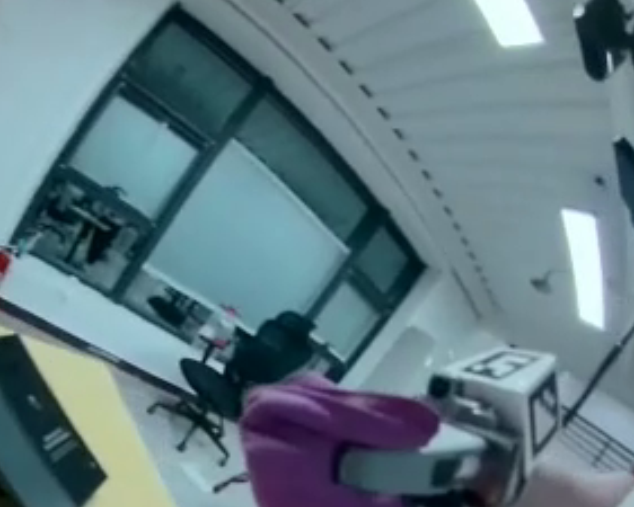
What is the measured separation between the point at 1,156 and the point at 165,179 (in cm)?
118.4

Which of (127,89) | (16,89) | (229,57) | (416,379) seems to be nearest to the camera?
(16,89)

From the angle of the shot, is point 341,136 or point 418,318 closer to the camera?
point 341,136

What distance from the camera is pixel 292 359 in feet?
7.240

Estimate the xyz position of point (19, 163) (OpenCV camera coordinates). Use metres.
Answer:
(-1.744, -0.718, 1.664)

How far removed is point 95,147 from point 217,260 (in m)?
1.290

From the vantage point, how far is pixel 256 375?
218.5 cm

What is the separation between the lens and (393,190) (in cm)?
331.3

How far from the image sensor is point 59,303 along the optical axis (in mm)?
1904

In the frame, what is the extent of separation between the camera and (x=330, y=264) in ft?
11.355

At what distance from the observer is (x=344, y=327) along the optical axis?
3692 mm

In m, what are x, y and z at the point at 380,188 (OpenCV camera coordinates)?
(0.585, -0.606, 3.411)

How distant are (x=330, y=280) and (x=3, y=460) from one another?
10.988ft

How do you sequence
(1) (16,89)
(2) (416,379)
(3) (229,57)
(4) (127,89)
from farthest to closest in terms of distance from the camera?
(2) (416,379)
(3) (229,57)
(4) (127,89)
(1) (16,89)

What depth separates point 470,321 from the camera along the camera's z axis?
440.3cm

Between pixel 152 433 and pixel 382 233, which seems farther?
pixel 382 233

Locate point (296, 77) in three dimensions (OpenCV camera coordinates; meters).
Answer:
(-0.093, -1.339, 2.678)

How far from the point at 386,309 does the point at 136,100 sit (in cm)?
315.5

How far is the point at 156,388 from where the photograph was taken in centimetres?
228.6

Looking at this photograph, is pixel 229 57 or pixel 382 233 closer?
pixel 229 57

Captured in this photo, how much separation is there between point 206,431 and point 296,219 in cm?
198.0

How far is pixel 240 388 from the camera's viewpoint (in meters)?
2.186

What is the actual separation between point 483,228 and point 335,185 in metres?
1.403
